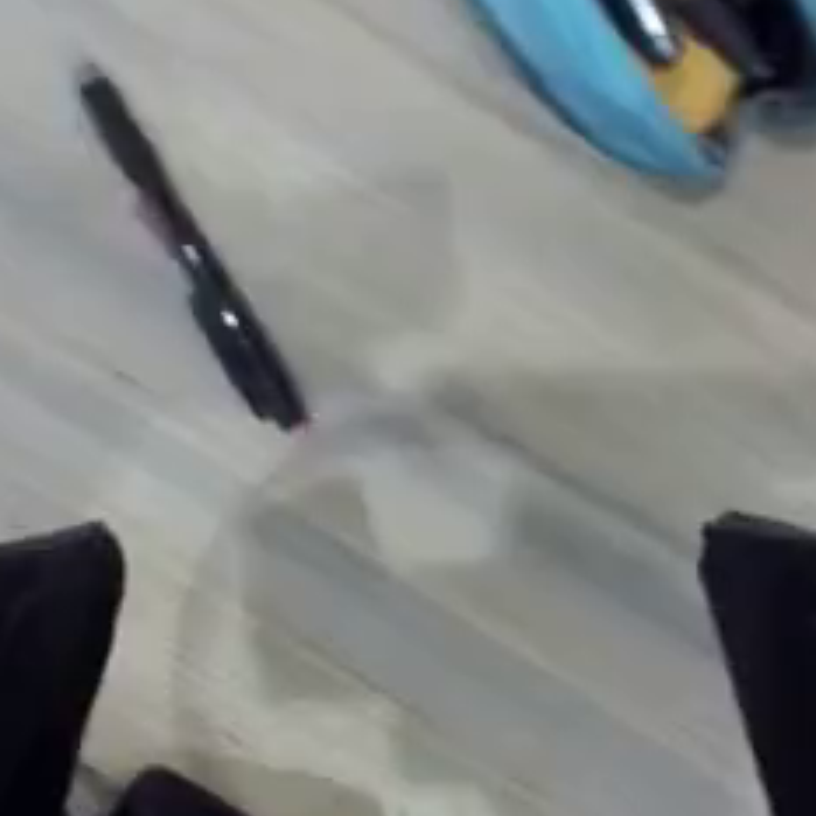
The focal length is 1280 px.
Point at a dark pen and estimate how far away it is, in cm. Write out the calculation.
Location: (229, 323)
Edge pixels: (82, 70), (292, 430)
Size in pixels = sqrt((292 - 82)^2 + (430 - 70)^2) = 417 px
Real size ≈ 13.3 cm
Distance from the camera = focal length * real size / size in pixels = 1280 * 13.3 / 417 = 40.8 cm
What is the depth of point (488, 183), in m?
0.418
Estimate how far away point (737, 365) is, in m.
0.423
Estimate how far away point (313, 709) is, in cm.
43.6
